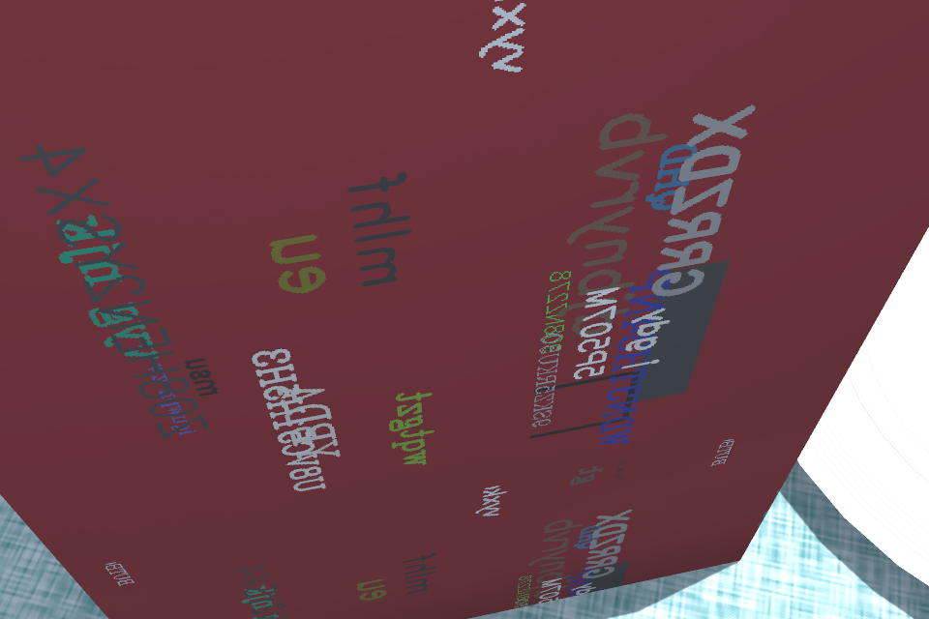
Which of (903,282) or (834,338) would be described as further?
(903,282)

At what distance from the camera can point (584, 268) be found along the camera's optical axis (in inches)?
6.11

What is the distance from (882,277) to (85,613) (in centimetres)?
21.4

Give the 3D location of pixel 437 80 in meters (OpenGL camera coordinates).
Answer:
(-0.003, 0.026, -0.119)

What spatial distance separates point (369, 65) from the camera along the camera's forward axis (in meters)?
0.115

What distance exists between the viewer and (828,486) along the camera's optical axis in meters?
0.278

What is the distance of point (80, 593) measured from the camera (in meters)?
0.280

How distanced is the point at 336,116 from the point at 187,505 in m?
0.097

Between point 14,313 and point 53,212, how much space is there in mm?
21

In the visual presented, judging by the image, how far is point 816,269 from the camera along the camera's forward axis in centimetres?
16.9

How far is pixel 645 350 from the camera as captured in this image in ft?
0.588

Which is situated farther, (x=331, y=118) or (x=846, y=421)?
(x=846, y=421)

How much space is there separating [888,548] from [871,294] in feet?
0.380

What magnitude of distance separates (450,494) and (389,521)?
15 mm

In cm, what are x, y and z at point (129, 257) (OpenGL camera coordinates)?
(-4.2, 0.6, -13.2)

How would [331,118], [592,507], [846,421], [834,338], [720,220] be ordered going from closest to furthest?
[331,118] < [720,220] < [834,338] < [592,507] < [846,421]

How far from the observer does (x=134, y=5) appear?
0.336 feet

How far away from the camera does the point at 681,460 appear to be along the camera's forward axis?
22.0 cm

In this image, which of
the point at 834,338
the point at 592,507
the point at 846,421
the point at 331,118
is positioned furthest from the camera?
the point at 846,421

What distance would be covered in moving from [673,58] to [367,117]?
0.036 meters

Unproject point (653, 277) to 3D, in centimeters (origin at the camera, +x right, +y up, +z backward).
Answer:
(2.9, 0.5, -16.1)

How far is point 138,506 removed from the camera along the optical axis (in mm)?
186
